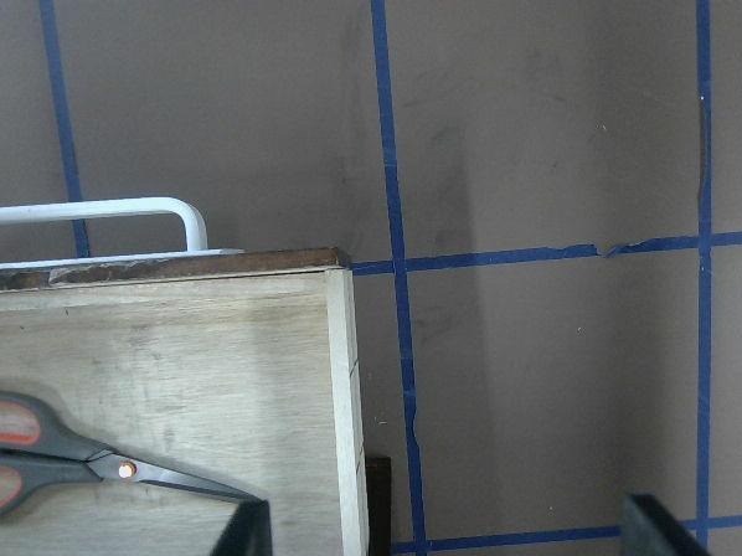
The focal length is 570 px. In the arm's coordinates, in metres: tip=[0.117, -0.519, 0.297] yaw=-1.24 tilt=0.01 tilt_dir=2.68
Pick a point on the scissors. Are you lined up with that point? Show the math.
Scissors: pixel (42, 453)
Where the gripper would land: (419, 332)
Offset right in the image ≈ -0.228 m
Offset up in the image ≈ -0.048 m
Image right, in the arm's axes = (cos(yaw), sin(yaw)) = (cos(-1.24), sin(-1.24)) = (0.325, -0.946)
Image up, in the arm's axes = (-sin(yaw), cos(yaw)) = (0.946, 0.325)
Move = offset right × image right + offset up × image up = -0.228 × (0.325, -0.946) + (-0.048) × (0.946, 0.325) = (-0.120, 0.200) m
New position = tip + move = (0.117, -0.519) + (-0.120, 0.200) = (-0.003, -0.319) m
Length of the move = √((-0.120)² + 0.200²) = 0.233 m
Lined up (within 0.02 m)? 0.233 ≥ 0.02, so no
